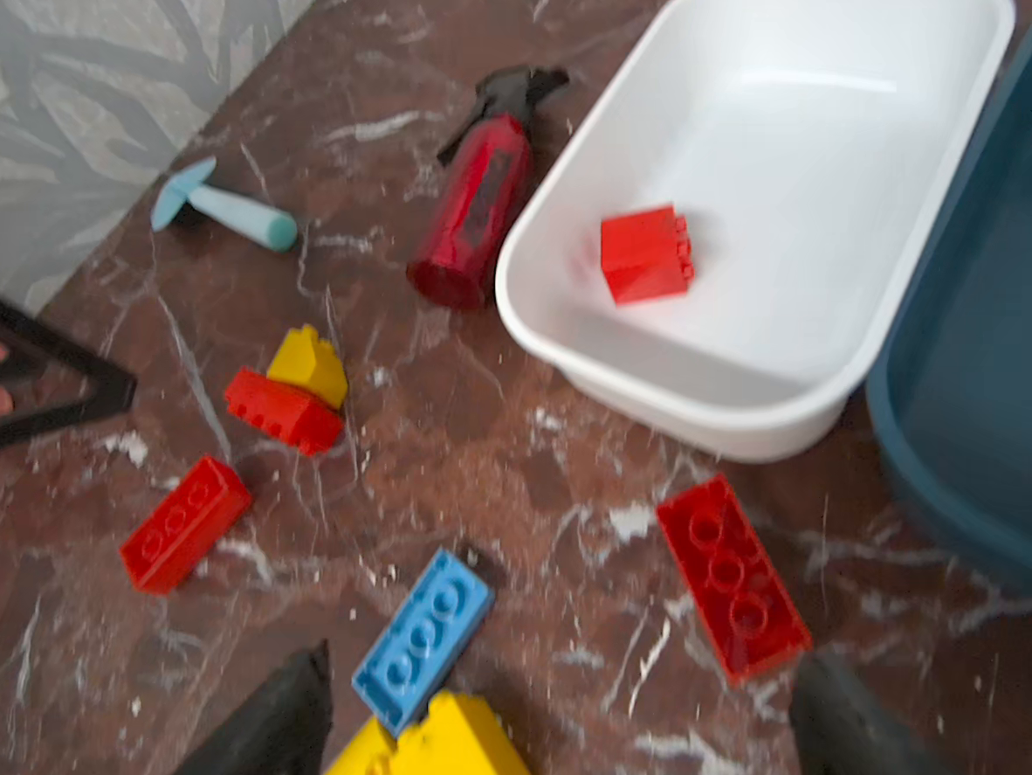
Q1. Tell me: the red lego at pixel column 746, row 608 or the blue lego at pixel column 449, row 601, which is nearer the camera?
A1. the red lego

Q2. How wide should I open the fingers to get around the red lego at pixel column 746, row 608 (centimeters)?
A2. 3.2 cm

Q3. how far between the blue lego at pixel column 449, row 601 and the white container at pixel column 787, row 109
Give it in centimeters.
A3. 30.9 cm

